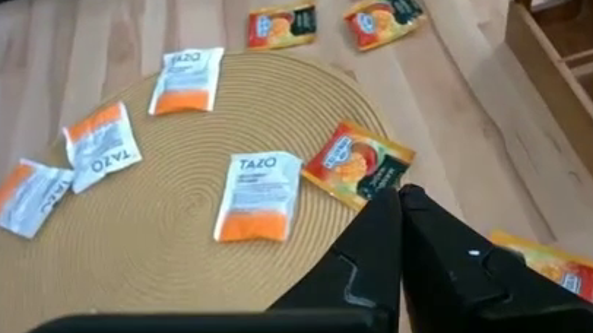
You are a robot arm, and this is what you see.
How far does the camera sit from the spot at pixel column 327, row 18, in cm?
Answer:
50.6 cm
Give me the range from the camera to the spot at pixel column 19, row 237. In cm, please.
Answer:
45.1 cm
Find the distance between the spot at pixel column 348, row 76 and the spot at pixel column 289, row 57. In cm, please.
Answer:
7.0 cm
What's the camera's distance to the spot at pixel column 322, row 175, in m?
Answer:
0.395 m
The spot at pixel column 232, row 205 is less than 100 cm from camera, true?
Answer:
yes
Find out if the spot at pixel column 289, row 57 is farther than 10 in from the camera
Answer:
yes
